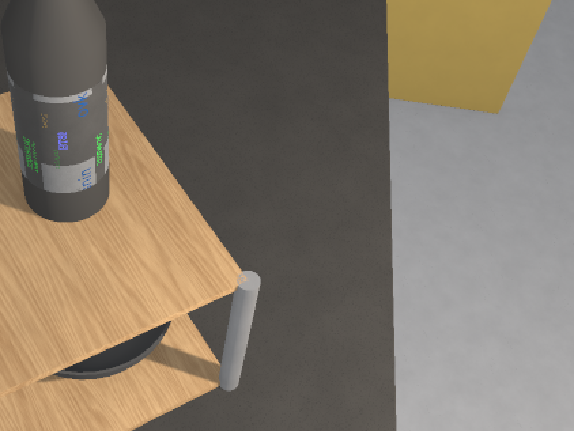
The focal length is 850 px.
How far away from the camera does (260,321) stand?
36.47 inches

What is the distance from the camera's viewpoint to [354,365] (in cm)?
91.0

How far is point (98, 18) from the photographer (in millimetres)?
620

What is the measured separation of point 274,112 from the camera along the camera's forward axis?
113.6cm

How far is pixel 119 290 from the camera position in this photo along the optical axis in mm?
708

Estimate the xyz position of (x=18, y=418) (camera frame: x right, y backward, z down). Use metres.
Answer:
(-0.258, -0.807, 0.195)

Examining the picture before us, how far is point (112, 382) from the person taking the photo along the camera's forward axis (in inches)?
33.27

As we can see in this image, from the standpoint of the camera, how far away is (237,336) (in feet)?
2.579

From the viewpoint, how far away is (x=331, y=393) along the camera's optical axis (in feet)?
2.899

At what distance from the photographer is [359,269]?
99.1 centimetres

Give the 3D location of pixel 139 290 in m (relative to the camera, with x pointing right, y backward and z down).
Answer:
(-0.124, -0.711, 0.063)

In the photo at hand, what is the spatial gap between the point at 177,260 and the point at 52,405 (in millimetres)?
215

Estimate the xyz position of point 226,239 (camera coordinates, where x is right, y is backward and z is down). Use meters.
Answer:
(-0.070, -0.990, 0.029)
